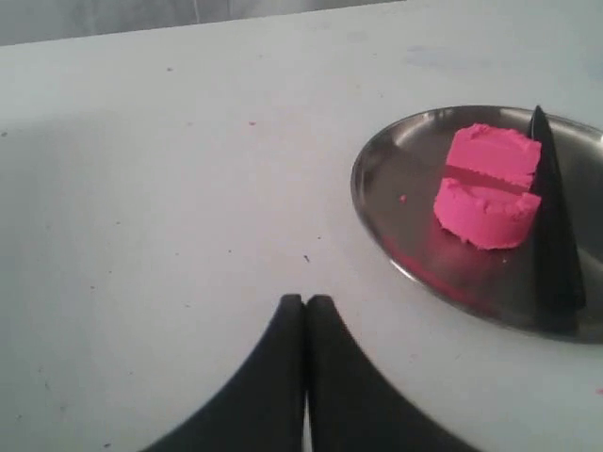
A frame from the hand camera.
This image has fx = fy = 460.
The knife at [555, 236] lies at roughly 33.6 centimeters from the camera.
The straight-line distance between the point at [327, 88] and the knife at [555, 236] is 27.6 centimeters.
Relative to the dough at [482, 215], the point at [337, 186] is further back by 6.2 centimeters.
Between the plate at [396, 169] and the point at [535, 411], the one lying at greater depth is the plate at [396, 169].
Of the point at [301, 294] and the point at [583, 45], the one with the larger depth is the point at [583, 45].
